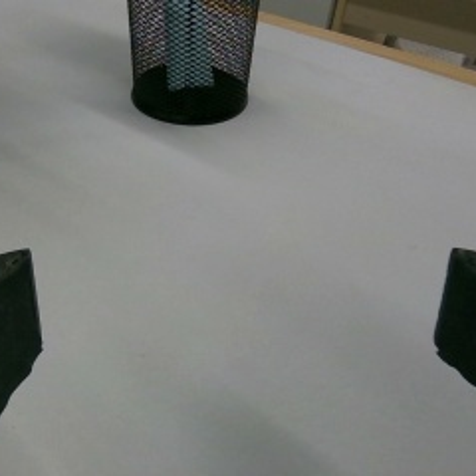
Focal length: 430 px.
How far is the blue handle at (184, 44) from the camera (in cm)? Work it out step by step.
True size ≈ 2.3 cm
Endpoints: (168, 45), (208, 44)
Apparent size = √((208 - 168)² + (45 - 44)²) = 40 px
Distance from the camera = focal length × true size / apparent size = 430 × 2.3 / 40 = 24.7 cm
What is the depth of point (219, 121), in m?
0.288
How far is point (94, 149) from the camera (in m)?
0.259
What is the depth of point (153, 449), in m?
0.138
